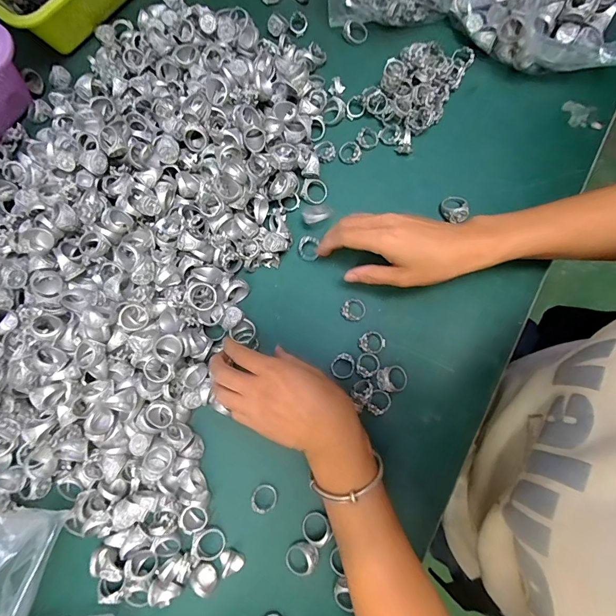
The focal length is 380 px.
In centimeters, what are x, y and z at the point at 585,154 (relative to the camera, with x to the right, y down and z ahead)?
(29.9, -16.6, 41.8)

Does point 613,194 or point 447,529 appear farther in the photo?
point 447,529

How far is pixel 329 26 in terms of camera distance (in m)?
0.473

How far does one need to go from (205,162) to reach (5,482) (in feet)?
1.164

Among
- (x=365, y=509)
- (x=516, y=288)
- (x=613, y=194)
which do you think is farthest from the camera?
(x=516, y=288)

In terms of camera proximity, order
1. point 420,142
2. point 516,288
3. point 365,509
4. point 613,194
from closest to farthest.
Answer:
point 365,509 → point 613,194 → point 516,288 → point 420,142

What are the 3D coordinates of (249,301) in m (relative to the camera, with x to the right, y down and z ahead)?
(-0.062, -0.007, 0.403)

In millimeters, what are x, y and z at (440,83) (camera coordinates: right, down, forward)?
(148, -250, 431)

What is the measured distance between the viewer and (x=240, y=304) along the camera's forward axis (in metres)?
0.400

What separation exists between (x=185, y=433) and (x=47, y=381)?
0.421ft

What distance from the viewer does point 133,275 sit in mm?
353

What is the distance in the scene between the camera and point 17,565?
31.9cm

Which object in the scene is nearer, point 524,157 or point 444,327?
point 444,327

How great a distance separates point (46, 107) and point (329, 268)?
39.6cm

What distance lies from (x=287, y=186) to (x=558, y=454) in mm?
318

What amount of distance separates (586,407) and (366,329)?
0.651 feet

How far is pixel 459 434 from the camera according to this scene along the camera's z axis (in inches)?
14.27

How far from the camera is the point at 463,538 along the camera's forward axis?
409 mm

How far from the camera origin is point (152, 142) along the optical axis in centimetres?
39.4

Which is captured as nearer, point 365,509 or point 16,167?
point 365,509

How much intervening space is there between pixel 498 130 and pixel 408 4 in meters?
0.185

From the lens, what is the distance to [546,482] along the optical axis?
0.215 meters

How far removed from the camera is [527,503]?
0.727 feet
